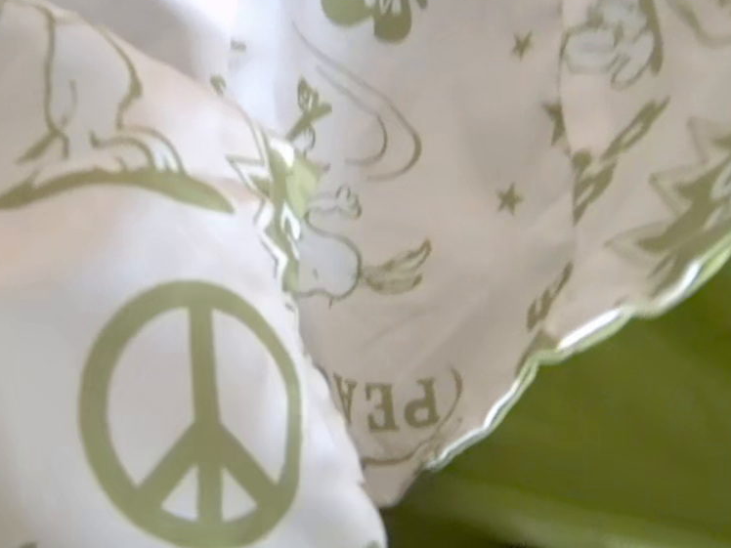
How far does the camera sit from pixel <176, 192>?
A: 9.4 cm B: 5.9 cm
A
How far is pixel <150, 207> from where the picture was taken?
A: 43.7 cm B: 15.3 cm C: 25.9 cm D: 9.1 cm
D
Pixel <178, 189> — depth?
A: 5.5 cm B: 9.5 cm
B
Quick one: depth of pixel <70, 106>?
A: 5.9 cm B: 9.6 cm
B
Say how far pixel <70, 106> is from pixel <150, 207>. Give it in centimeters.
2.1 cm
